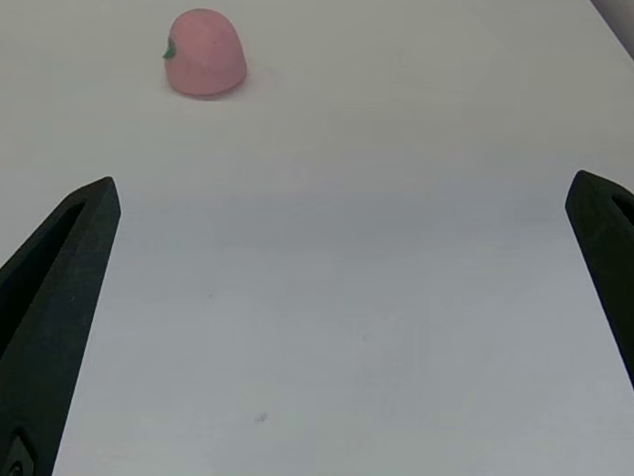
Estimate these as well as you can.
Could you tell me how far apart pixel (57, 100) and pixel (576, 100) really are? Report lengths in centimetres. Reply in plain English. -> Taking depth into account, pixel (57, 100) and pixel (576, 100) are 40.2 cm apart.
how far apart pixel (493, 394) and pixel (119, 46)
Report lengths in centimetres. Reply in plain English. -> Straight-line distance, pixel (493, 394) to pixel (119, 46): 40.8 cm.
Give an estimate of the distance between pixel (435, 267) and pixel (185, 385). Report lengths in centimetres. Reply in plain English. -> distance from pixel (435, 267) to pixel (185, 385) is roughly 15.3 cm
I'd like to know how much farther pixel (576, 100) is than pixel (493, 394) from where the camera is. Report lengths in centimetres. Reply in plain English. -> How much farther pixel (576, 100) is than pixel (493, 394) from the camera: 17.3 cm.
